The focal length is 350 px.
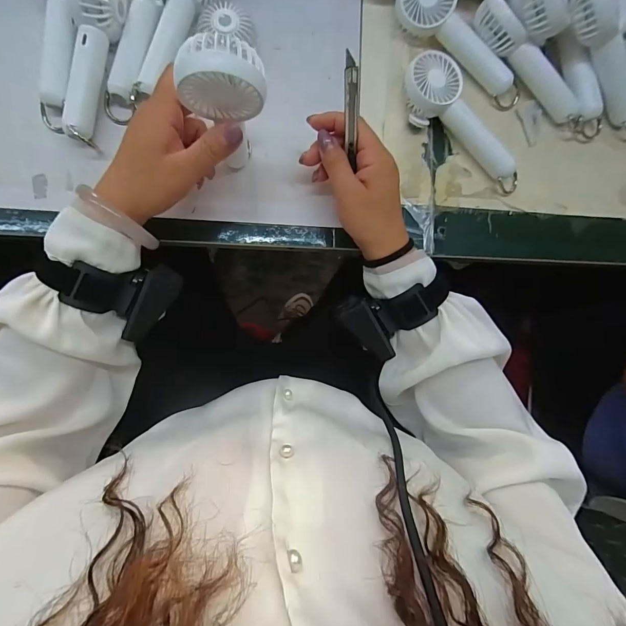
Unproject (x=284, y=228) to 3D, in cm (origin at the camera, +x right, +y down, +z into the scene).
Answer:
(-3.0, -8.7, 35.0)

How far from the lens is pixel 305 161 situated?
317 millimetres

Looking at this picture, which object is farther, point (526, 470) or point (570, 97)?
point (570, 97)

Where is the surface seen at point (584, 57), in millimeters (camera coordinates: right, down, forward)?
(278, -264, 363)

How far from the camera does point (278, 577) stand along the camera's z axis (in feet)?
0.573

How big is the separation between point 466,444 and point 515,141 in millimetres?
323

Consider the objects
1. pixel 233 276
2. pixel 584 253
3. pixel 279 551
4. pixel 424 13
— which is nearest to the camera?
pixel 279 551

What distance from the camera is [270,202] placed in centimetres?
35.6

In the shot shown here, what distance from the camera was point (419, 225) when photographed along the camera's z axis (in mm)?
368

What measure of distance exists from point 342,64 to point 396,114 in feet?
0.260

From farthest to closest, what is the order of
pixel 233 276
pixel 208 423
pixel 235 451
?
pixel 233 276 > pixel 208 423 > pixel 235 451

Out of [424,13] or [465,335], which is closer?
[465,335]

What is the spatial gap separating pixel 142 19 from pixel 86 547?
422mm

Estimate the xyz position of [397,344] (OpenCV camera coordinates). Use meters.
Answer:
(0.084, 0.031, 0.357)

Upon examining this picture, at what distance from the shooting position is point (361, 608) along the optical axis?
177mm

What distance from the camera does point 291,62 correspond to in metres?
0.354

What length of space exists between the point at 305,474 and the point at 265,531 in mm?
49

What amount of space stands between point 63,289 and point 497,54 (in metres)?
0.460

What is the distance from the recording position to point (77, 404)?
28.7 centimetres

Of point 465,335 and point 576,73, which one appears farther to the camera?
point 576,73

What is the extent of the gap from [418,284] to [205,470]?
225mm

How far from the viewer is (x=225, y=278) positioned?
3.576 ft

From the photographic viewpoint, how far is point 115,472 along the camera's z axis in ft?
0.667
